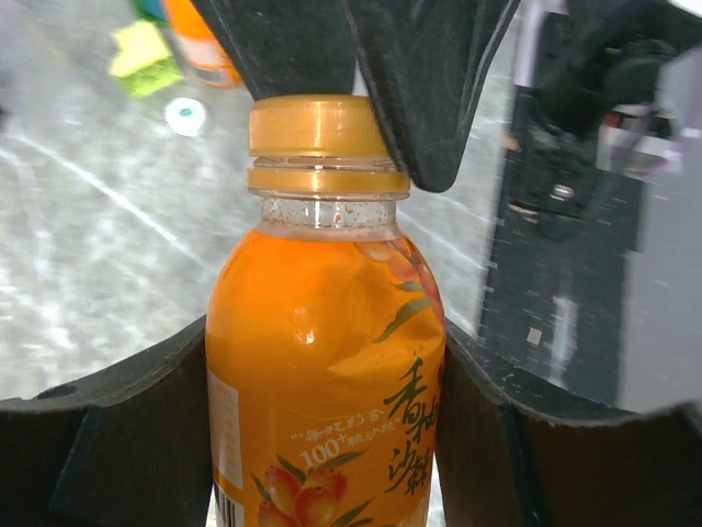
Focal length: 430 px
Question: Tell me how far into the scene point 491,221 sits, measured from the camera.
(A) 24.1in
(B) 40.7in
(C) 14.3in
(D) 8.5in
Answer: C

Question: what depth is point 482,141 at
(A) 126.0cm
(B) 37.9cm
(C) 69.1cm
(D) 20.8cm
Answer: B

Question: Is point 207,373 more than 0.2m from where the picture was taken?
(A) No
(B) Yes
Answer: A

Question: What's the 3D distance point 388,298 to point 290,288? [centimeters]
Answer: 2.1cm

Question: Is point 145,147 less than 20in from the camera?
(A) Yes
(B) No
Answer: A

